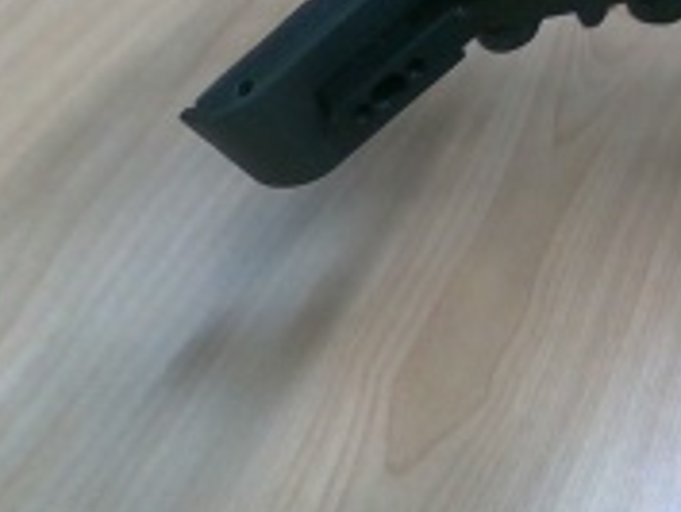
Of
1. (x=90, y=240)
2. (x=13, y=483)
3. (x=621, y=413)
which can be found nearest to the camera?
(x=13, y=483)

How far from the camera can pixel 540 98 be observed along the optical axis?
0.948 feet

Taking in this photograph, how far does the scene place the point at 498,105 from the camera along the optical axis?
0.936ft

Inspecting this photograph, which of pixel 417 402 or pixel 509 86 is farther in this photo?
pixel 509 86

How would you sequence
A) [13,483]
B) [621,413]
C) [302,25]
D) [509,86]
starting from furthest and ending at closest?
1. [509,86]
2. [621,413]
3. [13,483]
4. [302,25]

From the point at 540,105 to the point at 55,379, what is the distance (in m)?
0.179

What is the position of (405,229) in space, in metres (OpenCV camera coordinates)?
(0.019, -0.008, 0.252)

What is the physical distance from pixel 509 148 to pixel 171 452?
144 millimetres

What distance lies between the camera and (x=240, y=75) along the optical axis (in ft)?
0.404

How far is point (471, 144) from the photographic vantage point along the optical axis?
0.274 meters

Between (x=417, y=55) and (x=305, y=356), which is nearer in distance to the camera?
(x=417, y=55)

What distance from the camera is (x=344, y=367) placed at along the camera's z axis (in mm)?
223

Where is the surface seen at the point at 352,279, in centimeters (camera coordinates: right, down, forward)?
(0.3, 0.6, 24.0)

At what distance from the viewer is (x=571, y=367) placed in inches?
8.99

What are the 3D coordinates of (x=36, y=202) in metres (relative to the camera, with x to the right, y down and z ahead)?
(-0.094, -0.017, 0.250)

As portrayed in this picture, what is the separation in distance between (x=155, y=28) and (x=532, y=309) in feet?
0.553

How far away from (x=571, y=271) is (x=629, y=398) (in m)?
0.040

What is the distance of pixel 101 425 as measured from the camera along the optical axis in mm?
210

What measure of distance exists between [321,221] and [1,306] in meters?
0.095

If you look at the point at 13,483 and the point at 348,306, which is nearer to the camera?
the point at 13,483

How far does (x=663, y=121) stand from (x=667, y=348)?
0.089m

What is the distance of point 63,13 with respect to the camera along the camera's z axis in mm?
304

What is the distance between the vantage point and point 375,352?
0.227 meters
